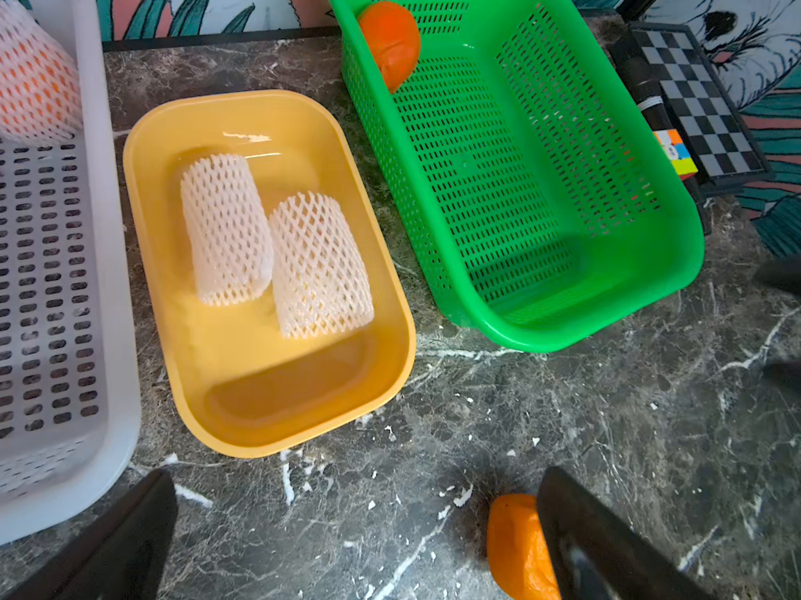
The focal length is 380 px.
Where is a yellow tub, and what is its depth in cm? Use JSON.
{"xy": [263, 390], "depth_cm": 29.2}
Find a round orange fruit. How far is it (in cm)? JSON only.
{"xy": [386, 20], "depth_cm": 35.0}
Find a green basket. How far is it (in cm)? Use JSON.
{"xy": [546, 204], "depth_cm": 42.7}
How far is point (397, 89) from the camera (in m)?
0.420
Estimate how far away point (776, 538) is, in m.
0.369
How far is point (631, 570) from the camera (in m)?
0.064
